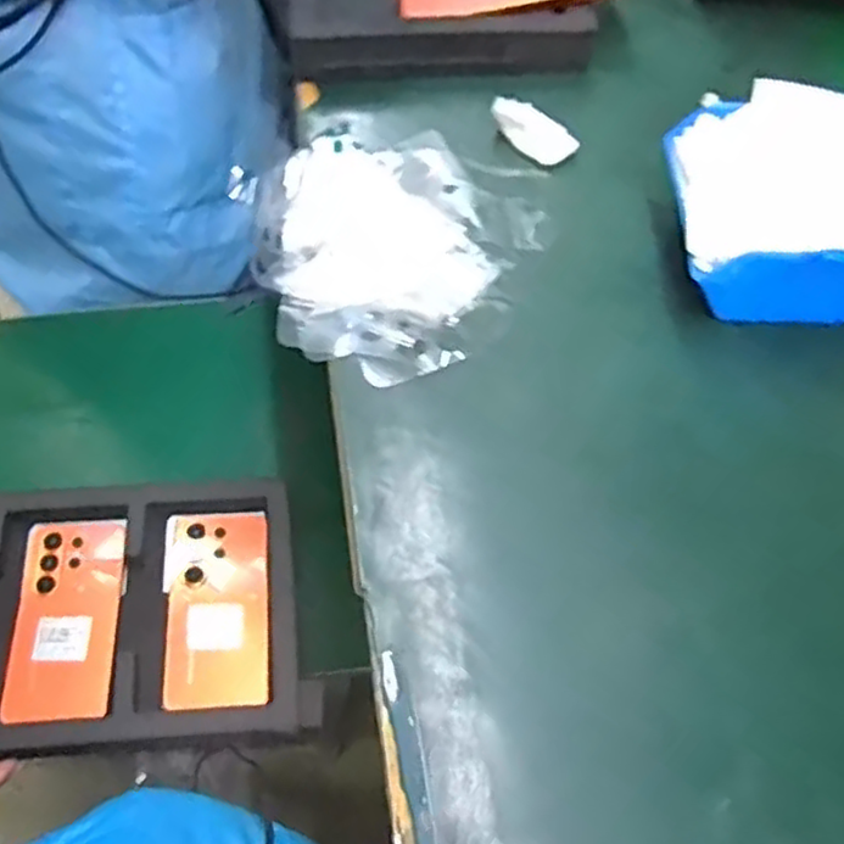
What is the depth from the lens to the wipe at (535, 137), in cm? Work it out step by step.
Edge pixels: (492, 102), (573, 156)
Actual size across the line of sight ≈ 6.8 cm
Apparent size = √((573 − 492)² + (156 − 102)²) = 97 px
Focal length ≈ 820 px
Distance = focal length × actual size ÷ apparent size = 820 × 6.8 ÷ 97 = 57.5 cm
